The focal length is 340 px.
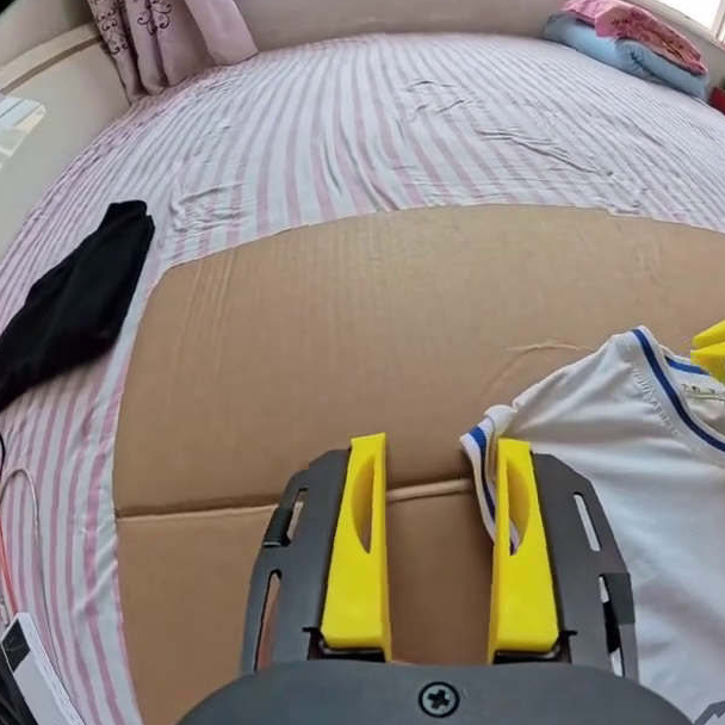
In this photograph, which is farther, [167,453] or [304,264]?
[304,264]

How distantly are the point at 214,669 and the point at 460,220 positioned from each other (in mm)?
385

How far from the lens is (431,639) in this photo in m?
0.132

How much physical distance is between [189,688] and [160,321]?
28.9 cm

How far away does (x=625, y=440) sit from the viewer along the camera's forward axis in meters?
0.160

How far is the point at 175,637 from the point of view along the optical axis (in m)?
0.153

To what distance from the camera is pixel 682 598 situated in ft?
0.335

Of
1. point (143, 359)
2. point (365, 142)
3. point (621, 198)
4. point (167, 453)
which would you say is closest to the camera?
point (167, 453)

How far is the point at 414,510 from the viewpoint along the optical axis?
0.558ft

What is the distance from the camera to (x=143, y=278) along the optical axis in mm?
349

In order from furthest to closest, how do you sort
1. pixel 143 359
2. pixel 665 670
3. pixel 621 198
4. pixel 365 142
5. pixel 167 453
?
pixel 365 142, pixel 621 198, pixel 143 359, pixel 167 453, pixel 665 670

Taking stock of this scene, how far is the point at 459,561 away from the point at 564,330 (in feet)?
0.564

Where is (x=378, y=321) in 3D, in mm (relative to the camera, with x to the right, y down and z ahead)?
(11, -29, 238)

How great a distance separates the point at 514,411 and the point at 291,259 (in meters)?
0.217

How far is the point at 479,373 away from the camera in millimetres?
205

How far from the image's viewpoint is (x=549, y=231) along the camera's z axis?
0.866 feet

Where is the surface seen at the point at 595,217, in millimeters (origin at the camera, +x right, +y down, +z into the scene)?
(217, -157, 270)

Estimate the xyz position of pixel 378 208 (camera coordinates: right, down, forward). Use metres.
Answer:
(0.012, -0.159, 0.336)

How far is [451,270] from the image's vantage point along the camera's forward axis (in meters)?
0.252

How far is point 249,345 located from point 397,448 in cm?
13.5

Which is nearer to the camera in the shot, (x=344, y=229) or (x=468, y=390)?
(x=468, y=390)

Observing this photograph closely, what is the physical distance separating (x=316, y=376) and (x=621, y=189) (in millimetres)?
459

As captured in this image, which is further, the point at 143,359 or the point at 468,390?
the point at 143,359
